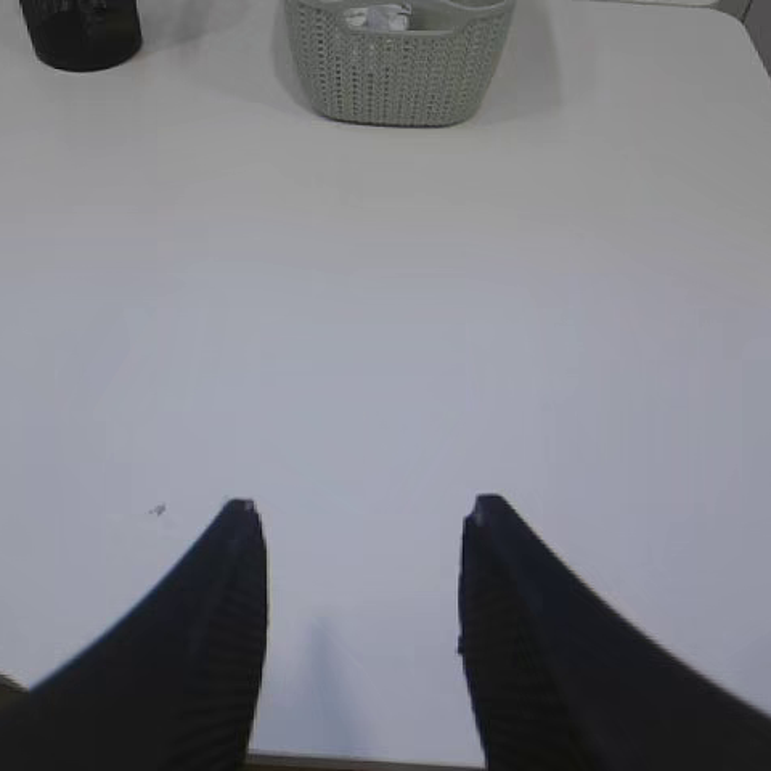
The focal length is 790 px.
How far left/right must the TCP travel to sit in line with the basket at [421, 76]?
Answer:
4.9 centimeters right
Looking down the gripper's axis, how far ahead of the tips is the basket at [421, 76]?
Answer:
43.4 centimeters
